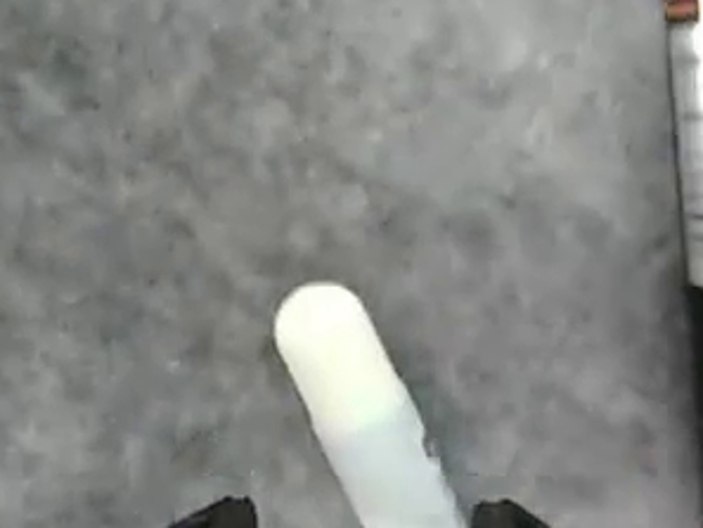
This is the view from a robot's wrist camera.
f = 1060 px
Distance of the spot at pixel x=107, y=197 relative to the spot at pixel x=635, y=143, in metres? -> Taking depth into account, the spot at pixel x=635, y=143 and the spot at pixel x=107, y=197 are 0.06m apart.
Estimate the true distance between the spot at pixel x=190, y=425 and the spot at pixel x=521, y=192. [metres] -> The straight-line distance between the spot at pixel x=190, y=425 and the spot at pixel x=521, y=192 is 0.05m.
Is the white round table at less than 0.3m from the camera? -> I can't see the white round table here.
